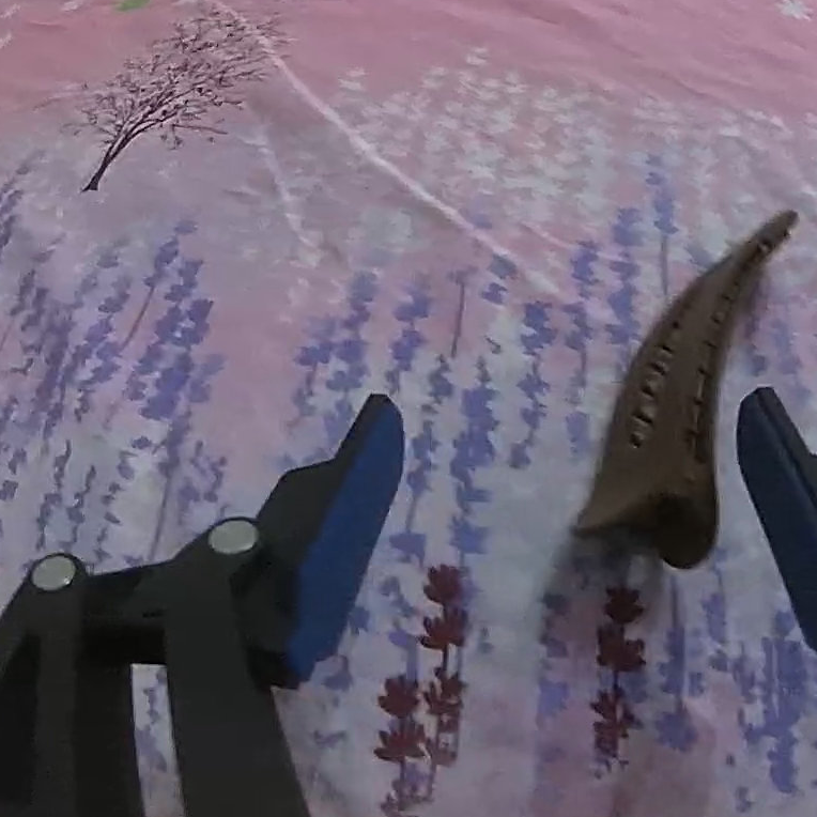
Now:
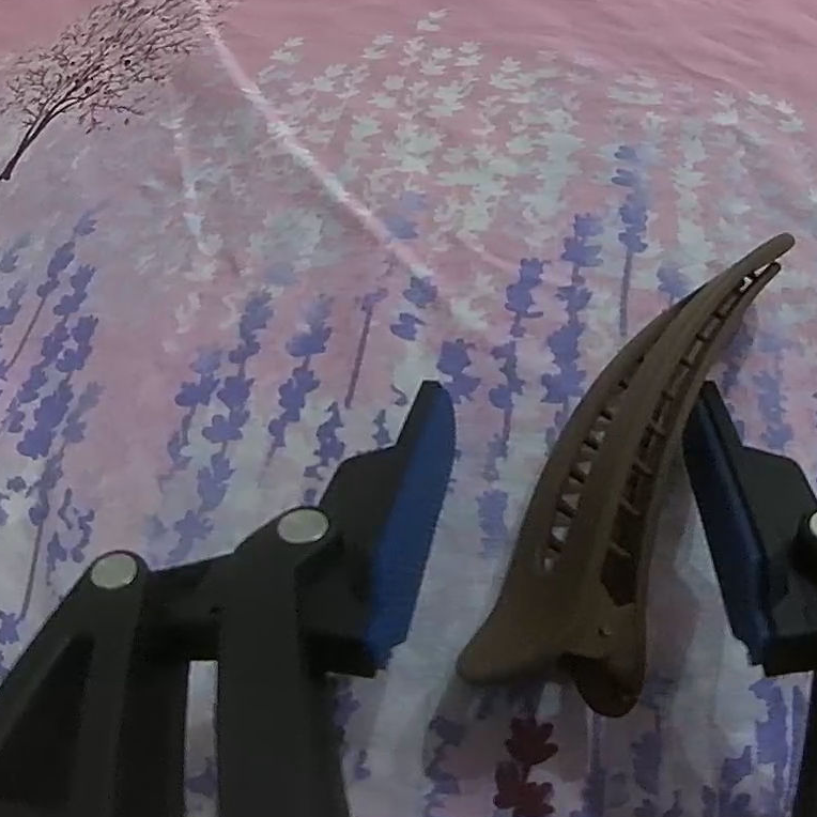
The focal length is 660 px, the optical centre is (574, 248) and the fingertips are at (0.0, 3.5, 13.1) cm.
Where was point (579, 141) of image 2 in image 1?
[614, 151]
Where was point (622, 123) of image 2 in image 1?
[647, 136]
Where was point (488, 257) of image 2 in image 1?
[553, 240]
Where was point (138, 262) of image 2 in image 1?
[244, 254]
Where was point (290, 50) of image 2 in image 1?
[355, 79]
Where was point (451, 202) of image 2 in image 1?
[517, 200]
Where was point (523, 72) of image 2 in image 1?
[561, 97]
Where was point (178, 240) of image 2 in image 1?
[281, 235]
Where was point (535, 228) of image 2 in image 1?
[587, 218]
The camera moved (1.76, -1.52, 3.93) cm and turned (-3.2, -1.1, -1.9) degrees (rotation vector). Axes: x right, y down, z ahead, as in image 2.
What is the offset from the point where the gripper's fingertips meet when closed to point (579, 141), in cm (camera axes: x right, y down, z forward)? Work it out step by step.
Match in image 1: (614, 151)
Lens distortion: small
Without the rotation = (614, 151) rotated by (3.2, 1.1, 1.9) degrees = (631, 114)
Shift in x = 631 - 579 = 52 px
Pixels from centre = 631 - 574 = 57 px
Depth = (focal length * move right - pixels from centre * move ahead) / shift = (660 * 1.76 - 57 * 3.93) / 52 = (1161.6 - 224.01) / 52 = 937.59 / 52 = 18.0 cm
Right of the camera = (x - centre x) * depth / focal length = (579 - 574) * 18.0 / 660 = 0.1 cm
Down from the camera = (y - centre y) * depth / focal length = (141 - 248) * 18.0 / 660 = -2.9 cm
Offset = (right, down, depth) - fingertips = (0.1, -2.9, 18.0) - (0.0, 3.5, 13.1) = (0.1, -6.4, 4.9) cm
Between the fingers? no
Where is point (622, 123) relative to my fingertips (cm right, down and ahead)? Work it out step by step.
Match in image 1: (647, 136)
Lens distortion: small
Without the rotation = (647, 136) rotated by (3.2, 1.1, 1.9) degrees = (665, 100)
Shift in x = 665 - 622 = 43 px
Pixels from centre = 665 - 574 = 91 px
Depth = (focal length * move right - pixels from centre * move ahead) / shift = (660 * 1.76 - 91 * 3.93) / 43 = (1161.6 - 357.63) / 43 = 803.97 / 43 = 18.7 cm
Right of the camera = (x - centre x) * depth / focal length = (622 - 574) * 18.7 / 660 = 1.4 cm
Down from the camera = (y - centre y) * depth / focal length = (123 - 248) * 18.7 / 660 = -3.5 cm
Offset = (right, down, depth) - fingertips = (1.4, -3.5, 18.7) - (0.0, 3.5, 13.1) = (1.4, -7.0, 5.6) cm
Between the fingers? no
